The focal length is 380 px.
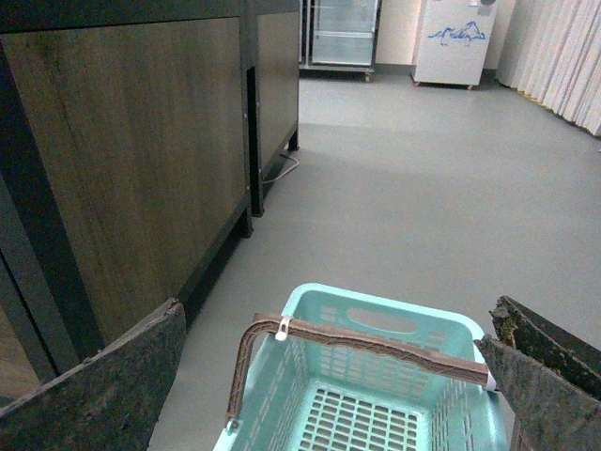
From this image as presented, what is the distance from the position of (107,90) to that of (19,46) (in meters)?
0.117

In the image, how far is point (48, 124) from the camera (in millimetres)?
358

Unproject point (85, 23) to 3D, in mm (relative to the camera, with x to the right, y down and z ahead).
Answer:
(-228, -219, 394)

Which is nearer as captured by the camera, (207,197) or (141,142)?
(141,142)

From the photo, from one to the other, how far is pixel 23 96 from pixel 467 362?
473 mm

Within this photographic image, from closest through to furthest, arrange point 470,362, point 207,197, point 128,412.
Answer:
point 128,412
point 470,362
point 207,197

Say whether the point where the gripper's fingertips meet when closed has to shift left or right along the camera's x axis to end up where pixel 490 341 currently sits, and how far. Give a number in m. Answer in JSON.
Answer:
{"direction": "right", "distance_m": 0.041}

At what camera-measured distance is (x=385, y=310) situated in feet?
1.819

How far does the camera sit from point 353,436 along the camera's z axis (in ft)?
1.933

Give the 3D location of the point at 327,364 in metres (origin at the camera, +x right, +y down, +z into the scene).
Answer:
(0.047, 0.230, 0.644)

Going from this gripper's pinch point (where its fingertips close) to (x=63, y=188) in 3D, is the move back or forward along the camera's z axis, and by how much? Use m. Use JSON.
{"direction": "forward", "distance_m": 0.283}

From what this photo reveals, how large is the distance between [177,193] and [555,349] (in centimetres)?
63.1

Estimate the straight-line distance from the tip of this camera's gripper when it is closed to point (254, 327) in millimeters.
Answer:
294

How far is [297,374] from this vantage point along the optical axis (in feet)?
1.989

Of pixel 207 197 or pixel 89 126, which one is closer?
pixel 89 126

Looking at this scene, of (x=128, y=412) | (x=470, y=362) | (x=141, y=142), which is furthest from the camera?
(x=141, y=142)

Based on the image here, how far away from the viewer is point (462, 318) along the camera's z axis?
53.1 cm

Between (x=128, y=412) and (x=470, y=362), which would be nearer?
(x=128, y=412)

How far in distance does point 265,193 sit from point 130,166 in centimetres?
74.8

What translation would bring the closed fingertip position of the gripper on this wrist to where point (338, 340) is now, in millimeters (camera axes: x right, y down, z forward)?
(29, 87, 267)

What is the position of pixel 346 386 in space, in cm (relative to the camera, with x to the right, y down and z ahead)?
(8.1, 27.4, 65.7)

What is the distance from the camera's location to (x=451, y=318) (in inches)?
20.96

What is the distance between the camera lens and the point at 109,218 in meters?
0.465

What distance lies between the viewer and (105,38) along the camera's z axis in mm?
424

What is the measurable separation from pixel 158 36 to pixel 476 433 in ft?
2.161

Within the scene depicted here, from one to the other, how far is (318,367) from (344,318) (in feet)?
0.414

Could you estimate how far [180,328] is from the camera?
100mm
